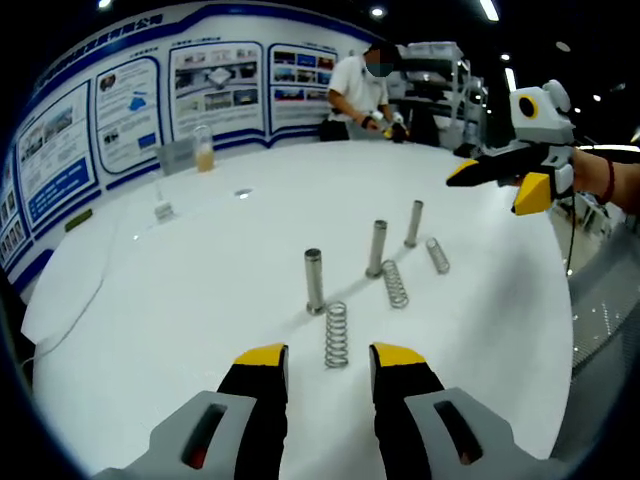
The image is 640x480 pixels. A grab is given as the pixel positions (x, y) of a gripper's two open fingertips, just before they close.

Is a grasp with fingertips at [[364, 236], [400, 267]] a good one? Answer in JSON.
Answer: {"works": true}

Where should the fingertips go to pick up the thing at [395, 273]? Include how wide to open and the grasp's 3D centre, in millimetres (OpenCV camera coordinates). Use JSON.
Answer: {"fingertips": [[361, 263], [400, 251]], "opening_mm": 45, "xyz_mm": [52, 11, 187]}

